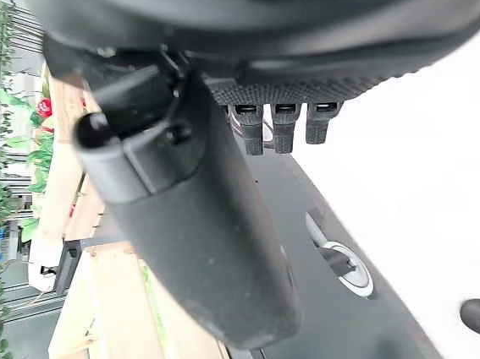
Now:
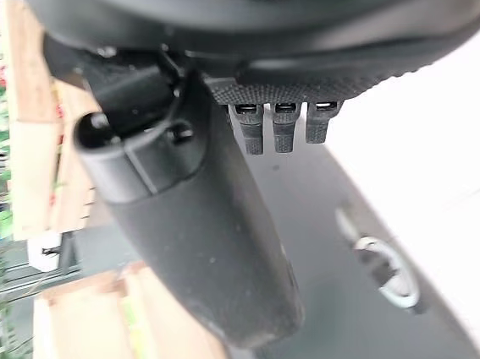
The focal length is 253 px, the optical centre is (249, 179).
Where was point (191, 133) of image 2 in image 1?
on the gripper
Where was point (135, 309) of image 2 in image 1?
[143, 273]
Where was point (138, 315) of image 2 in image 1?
[145, 277]
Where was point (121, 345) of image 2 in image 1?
[133, 295]
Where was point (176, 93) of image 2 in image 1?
on the gripper
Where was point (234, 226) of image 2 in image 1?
on the gripper
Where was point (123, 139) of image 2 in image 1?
on the gripper
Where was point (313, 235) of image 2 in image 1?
[284, 234]
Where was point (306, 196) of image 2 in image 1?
[280, 205]
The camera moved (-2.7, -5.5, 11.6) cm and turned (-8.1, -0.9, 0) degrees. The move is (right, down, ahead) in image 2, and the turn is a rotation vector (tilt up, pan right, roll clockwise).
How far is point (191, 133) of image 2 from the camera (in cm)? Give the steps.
Match in image 1: it moves with the camera, so can't triangulate
Depth ≈ 5.3 cm
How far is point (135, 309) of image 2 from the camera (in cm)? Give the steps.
Match in image 1: (143, 273)
Lens distortion: small
Without the rotation = (143, 273) rotated by (8.1, 0.9, 0) degrees = (152, 234)
Parallax in y = 234 - 309 = -75 px
Pixels from centre = 234 - 179 = 55 px
Depth = (focal length × move down - pixels from centre × move ahead) / parallax = (253 × (-5.5) - 55 × 11.6) / (-75) = (-1391.5 - 638) / (-75) = -2029.5 / (-75) = 27.1 cm
